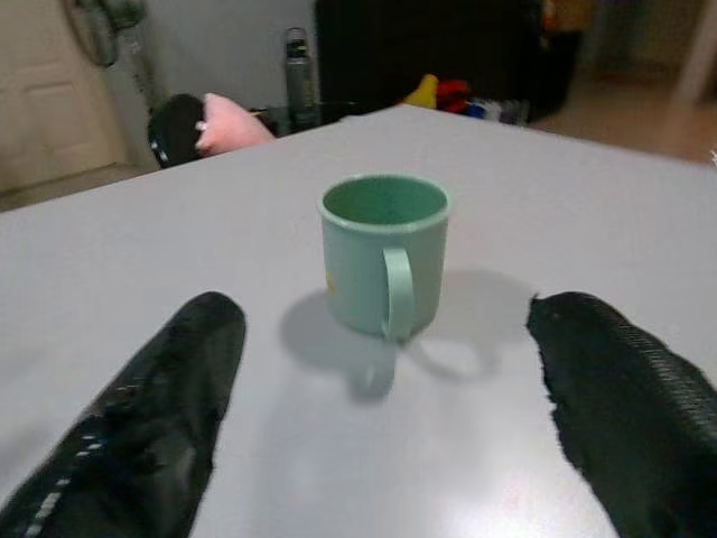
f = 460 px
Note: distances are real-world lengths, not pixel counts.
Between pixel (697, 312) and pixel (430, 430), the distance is 22.0 centimetres.
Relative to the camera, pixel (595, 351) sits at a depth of 7.8 centimetres.
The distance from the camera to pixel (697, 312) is 32.0 centimetres.
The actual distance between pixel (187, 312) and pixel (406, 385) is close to 21.0 centimetres.
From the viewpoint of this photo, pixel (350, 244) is 26.7 centimetres away.
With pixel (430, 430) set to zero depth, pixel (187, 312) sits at -16.2 centimetres.
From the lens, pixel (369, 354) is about 29.8 centimetres away.
